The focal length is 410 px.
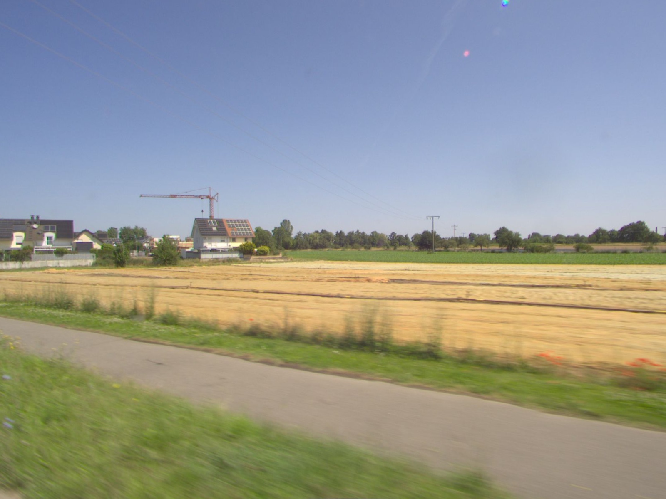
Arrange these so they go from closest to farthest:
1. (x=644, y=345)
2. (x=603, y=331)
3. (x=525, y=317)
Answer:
(x=644, y=345), (x=603, y=331), (x=525, y=317)

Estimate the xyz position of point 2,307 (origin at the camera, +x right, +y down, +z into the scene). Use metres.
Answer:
(-12.13, 2.04, 15.35)

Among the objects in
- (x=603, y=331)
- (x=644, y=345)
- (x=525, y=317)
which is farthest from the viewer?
(x=525, y=317)

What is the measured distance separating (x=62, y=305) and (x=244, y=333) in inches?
367

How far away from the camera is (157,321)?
11738 mm

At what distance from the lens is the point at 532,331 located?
10.5 metres

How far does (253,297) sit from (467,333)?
42.1 ft

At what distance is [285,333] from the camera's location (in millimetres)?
9311

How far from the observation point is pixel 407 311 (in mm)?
14487

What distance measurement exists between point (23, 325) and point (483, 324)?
13.0 metres

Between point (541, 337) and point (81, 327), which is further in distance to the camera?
point (81, 327)

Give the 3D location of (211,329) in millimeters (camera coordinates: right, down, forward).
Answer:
(-3101, 1987, 10527)

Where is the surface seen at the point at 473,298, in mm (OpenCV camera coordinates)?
(6275, 2100, 18061)

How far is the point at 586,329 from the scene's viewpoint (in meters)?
11.0

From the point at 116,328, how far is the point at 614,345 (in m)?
12.1

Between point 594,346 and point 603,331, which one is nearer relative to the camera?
point 594,346

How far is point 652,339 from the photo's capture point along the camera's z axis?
934cm

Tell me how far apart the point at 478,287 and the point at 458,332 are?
14742mm

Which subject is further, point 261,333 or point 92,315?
point 92,315

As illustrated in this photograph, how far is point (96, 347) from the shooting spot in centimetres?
885

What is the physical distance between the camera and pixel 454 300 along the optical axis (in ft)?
58.2

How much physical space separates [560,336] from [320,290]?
1451 cm

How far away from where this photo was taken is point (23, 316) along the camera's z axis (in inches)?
528
